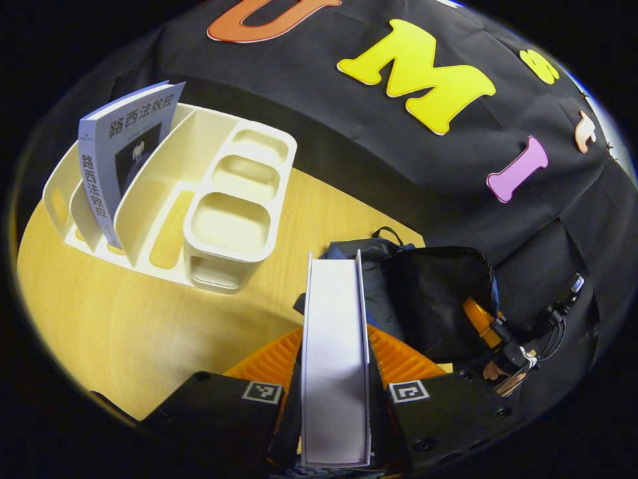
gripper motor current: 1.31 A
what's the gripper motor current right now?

the gripper motor current is 1.31 A.

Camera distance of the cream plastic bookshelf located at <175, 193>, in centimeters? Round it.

33 centimetres.

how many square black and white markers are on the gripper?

two markers

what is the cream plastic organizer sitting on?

it's sitting on a light wooden table.

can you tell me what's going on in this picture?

a gripper with orange fingers is holding a book over a wooden table that has a cream organizer with another book in it, with colorful letters on a black cloth behind.

